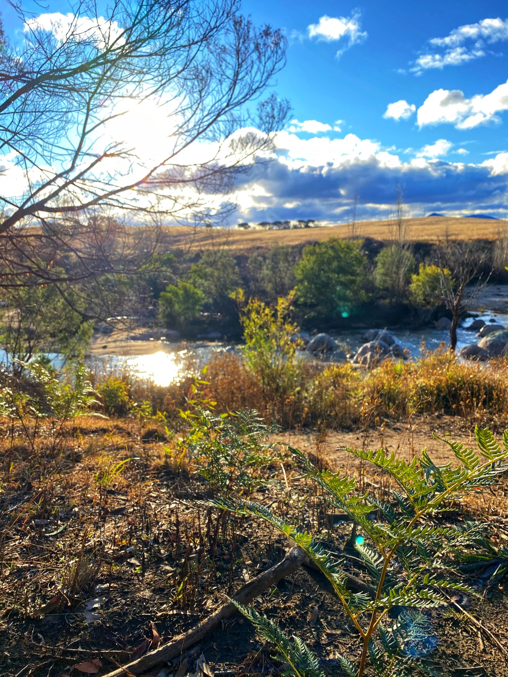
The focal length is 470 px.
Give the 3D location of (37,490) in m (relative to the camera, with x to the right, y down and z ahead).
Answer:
(-1.42, 1.00, 3.06)

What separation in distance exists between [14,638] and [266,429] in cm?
156

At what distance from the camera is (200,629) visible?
1.94 meters

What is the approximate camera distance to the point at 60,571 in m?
2.34

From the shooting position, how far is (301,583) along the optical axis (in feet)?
7.68

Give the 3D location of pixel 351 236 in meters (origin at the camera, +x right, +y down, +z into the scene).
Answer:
(8.69, -9.04, 41.34)

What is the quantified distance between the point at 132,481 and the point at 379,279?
28.8 m

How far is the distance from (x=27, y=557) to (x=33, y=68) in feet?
11.5

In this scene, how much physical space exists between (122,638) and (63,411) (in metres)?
2.64

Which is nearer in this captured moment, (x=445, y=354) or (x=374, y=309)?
(x=445, y=354)

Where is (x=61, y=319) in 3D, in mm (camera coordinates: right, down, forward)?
(-4233, -417, 10203)

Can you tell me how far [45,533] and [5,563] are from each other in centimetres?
31

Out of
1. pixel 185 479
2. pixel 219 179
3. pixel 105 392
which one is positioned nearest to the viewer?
pixel 185 479

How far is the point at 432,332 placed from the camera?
2430cm

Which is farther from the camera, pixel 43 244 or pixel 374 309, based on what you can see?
pixel 374 309

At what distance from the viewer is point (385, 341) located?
19406 mm

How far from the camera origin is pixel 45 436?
4.62 meters

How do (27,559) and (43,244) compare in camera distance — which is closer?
(27,559)

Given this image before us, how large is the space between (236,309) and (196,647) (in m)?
25.1

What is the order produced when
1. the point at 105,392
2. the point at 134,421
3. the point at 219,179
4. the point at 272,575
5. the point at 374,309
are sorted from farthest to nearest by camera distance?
the point at 374,309, the point at 105,392, the point at 134,421, the point at 219,179, the point at 272,575

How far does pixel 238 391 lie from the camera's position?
690 centimetres

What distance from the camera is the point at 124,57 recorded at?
12.5ft

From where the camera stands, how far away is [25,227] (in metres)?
5.12
